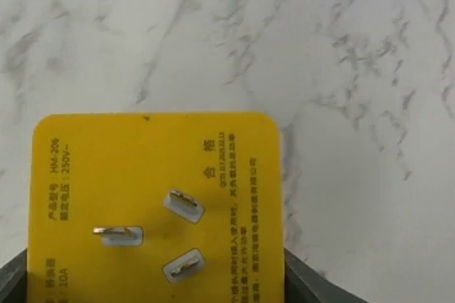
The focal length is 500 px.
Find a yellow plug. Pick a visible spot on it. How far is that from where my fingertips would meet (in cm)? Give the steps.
Where the fingertips would meet: pixel (157, 257), depth ≈ 14.9 cm
Yellow plug: pixel (157, 249), depth ≈ 11.4 cm
Forward = object depth - fingertip depth = 11.4 - 14.9 = -3.5 cm
Right of the fingertips ≈ 0.0 cm
Down from the fingertips ≈ -0.7 cm
Total distance = sqrt(forward^2 + right^2 + down^2) = sqrt((-3.5)^2 + 0.0^2 + (-0.7)^2) = 3.6 cm
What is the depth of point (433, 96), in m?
0.221
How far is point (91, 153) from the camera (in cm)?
11.9
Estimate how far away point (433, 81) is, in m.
0.222
